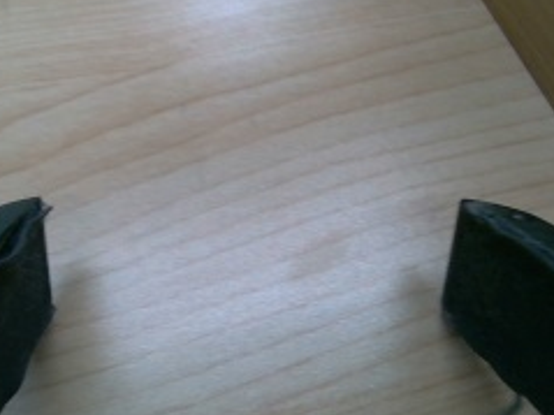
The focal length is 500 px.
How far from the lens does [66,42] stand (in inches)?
5.07

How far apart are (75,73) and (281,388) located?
9.2cm

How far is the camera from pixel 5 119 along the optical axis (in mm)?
116

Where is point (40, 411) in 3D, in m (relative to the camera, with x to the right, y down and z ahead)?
(-0.044, 0.038, 0.088)

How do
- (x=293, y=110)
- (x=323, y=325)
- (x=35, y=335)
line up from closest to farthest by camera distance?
(x=35, y=335) < (x=323, y=325) < (x=293, y=110)

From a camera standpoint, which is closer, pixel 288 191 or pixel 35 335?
pixel 35 335

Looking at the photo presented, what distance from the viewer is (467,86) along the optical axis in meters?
0.134

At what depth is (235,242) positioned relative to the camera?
0.354ft

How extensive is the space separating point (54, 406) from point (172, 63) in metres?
0.086

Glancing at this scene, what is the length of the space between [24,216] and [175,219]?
37 millimetres

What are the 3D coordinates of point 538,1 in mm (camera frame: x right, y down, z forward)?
(61, -49, 131)

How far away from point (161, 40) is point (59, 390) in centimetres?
9.1

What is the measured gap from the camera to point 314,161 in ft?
0.391

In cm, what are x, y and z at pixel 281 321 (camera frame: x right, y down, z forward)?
(0.1, 2.3, 10.1)

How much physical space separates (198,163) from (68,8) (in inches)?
2.51

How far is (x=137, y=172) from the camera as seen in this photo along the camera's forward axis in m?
0.113

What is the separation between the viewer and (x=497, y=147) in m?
0.126

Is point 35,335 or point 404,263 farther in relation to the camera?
point 404,263

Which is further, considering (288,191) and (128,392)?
(288,191)

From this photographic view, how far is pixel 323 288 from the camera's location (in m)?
0.105

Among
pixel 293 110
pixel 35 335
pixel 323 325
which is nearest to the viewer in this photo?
pixel 35 335

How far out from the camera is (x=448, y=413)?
0.318 ft
